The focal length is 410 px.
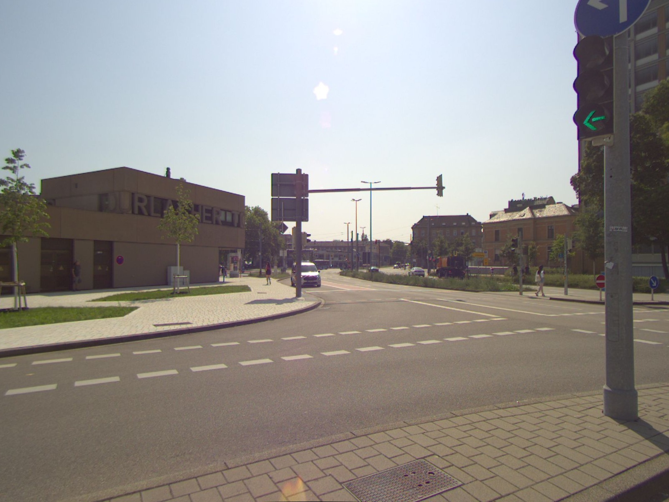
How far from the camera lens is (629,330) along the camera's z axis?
898cm

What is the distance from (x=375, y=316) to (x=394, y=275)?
94.0 feet

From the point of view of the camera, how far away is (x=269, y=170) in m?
20.9

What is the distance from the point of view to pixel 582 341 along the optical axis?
7.68 meters

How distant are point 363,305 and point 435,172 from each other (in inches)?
461

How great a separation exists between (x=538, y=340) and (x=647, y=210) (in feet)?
110

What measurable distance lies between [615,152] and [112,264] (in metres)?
42.5

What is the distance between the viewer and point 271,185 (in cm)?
2094

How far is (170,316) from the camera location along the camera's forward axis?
1123 cm

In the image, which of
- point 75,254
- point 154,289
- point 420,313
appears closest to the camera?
point 420,313

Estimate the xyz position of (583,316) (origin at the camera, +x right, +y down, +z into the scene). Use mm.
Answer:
(6762, 1724, 11514)

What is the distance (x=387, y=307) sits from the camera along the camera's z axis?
13339 millimetres

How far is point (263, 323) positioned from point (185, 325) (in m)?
1.91

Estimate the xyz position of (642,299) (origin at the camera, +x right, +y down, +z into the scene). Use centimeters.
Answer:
(1330, 204, 1842)

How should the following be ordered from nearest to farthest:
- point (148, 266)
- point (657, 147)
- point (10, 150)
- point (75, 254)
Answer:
point (10, 150), point (75, 254), point (148, 266), point (657, 147)

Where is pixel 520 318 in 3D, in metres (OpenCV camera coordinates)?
(4.70, 1.66, 10.65)

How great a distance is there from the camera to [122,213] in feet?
85.2

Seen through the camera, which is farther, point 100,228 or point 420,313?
point 100,228

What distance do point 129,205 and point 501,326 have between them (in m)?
24.8

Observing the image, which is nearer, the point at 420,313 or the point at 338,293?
the point at 420,313

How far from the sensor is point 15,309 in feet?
44.6

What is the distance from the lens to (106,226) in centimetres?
2498
